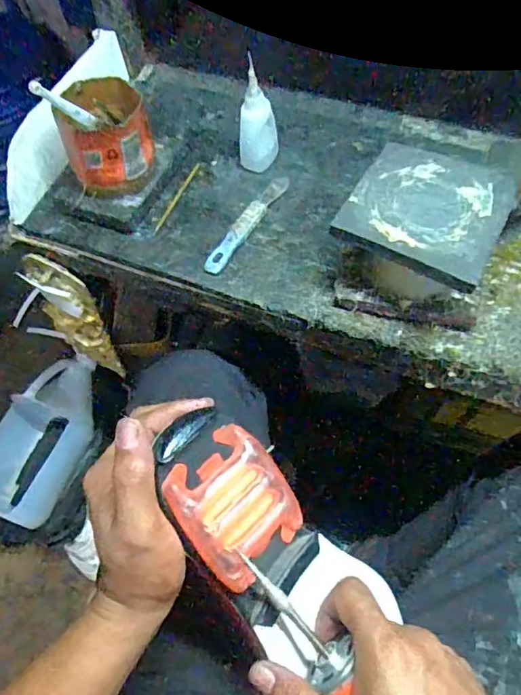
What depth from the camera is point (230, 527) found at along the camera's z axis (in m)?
0.314

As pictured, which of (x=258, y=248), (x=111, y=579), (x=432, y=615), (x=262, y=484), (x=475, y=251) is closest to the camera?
(x=111, y=579)

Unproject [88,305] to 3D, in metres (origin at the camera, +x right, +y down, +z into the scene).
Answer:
(-0.188, -0.046, 0.572)

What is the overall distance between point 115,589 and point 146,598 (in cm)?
1.8

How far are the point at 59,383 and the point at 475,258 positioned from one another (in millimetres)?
726

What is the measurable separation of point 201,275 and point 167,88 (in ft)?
0.909

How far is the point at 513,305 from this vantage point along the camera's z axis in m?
0.436

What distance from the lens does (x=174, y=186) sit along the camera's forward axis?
20.93 inches

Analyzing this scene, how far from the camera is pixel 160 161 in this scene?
1.744ft

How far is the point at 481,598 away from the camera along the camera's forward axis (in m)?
0.415

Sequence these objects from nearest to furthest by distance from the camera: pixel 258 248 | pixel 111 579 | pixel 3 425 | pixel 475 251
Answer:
pixel 111 579 → pixel 475 251 → pixel 258 248 → pixel 3 425

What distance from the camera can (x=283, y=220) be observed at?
0.505 meters

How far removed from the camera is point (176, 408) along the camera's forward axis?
338 mm

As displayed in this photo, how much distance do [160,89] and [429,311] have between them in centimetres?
41.0

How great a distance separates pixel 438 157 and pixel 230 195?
0.647 feet

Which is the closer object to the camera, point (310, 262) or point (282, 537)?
point (282, 537)

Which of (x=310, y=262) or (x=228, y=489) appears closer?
(x=228, y=489)

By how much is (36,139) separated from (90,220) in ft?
0.327

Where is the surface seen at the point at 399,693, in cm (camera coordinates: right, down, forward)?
(6.8, 17.0, 25.6)

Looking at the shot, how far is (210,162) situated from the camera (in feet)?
1.822

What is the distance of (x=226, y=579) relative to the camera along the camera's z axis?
306mm

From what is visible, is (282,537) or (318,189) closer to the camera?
(282,537)

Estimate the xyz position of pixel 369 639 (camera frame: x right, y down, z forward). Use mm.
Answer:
(58, 156, 279)
